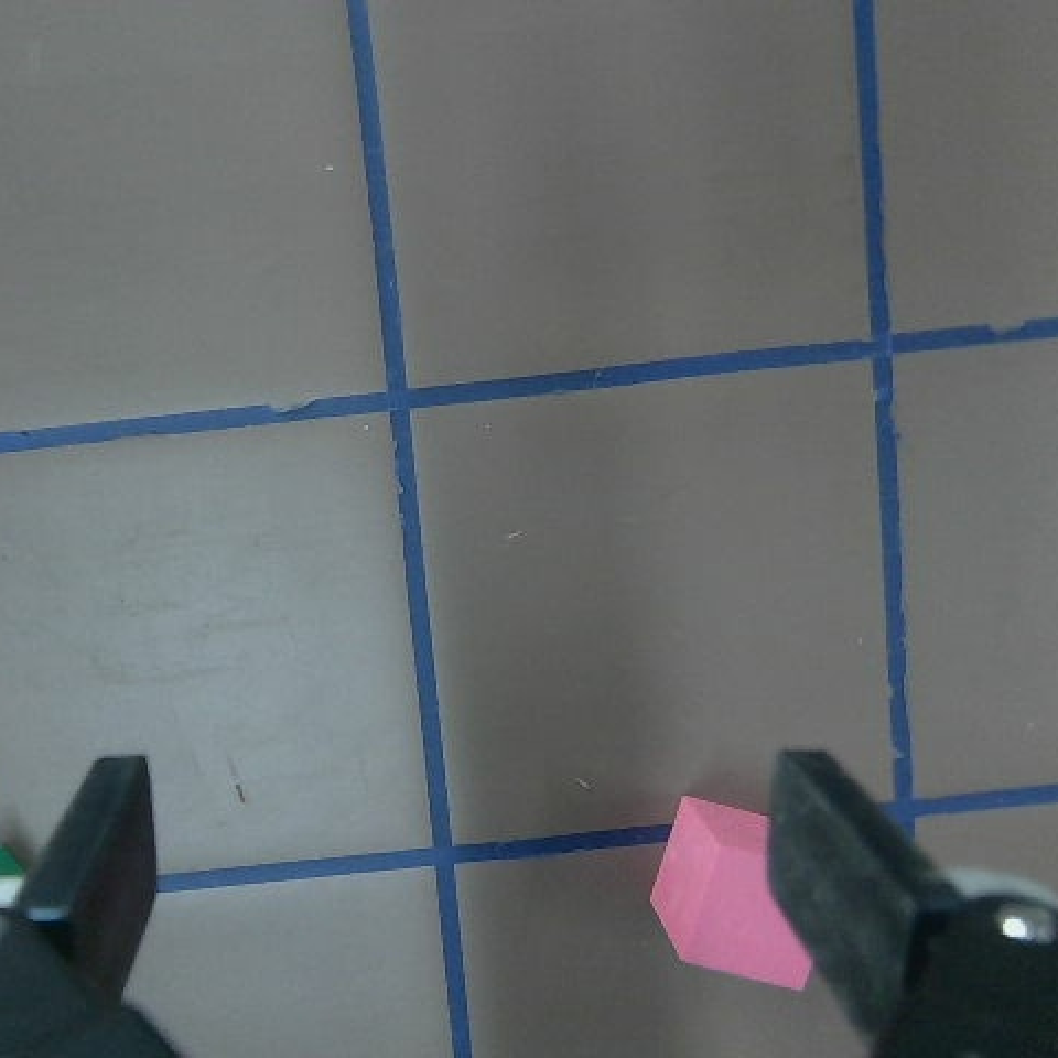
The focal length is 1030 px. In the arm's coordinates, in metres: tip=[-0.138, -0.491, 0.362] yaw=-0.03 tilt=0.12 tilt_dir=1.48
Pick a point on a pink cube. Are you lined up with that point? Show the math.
Pink cube: pixel (713, 902)
Going straight down, the gripper lands at: (420, 542)
Gap right in the picture ≈ 0.132 m
Gap up in the picture ≈ -0.161 m
Picture right, in the arm's axes = (cos(yaw), sin(yaw)) = (cos(-0.03), sin(-0.03)) = (1.000, -0.030)
Picture up, in the arm's axes = (-sin(yaw), cos(yaw)) = (0.030, 1.000)
Move = gap right × picture right + gap up × picture up = 0.132 × (1.000, -0.030) + (-0.161) × (0.030, 1.000) = (0.127, -0.165) m
Goal = tip + move = (-0.138, -0.491) + (0.127, -0.165) = (-0.011, -0.656) m
Distance to move = √(0.127² + (-0.165)²) = 0.208 m
Lined up (within 0.02 m)? 0.208 ≥ 0.02, so no
